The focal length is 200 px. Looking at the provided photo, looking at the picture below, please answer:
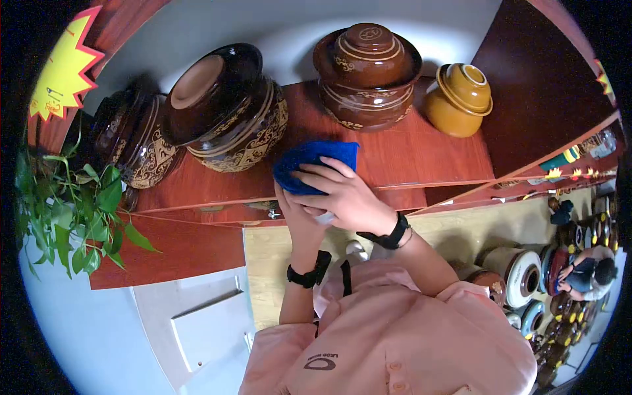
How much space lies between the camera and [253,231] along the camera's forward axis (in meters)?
1.455

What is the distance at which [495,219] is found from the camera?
1140 millimetres

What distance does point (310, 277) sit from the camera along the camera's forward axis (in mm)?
392

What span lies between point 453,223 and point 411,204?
715 millimetres

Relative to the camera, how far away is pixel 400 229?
0.961ft

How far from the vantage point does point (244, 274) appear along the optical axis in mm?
1492

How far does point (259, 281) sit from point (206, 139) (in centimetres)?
148.1

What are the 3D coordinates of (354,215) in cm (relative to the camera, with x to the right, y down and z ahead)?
(4.5, 1.9, 28.8)

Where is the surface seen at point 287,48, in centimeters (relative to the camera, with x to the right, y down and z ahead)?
(-8.2, -34.8, 35.7)

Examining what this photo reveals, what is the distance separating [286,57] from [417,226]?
4.285ft

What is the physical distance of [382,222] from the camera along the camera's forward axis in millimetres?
289

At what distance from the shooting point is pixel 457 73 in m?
0.255

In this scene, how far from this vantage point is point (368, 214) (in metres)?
0.287

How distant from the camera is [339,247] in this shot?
1344 mm

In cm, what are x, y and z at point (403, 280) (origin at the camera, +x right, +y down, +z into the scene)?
(19.2, 18.9, 43.1)
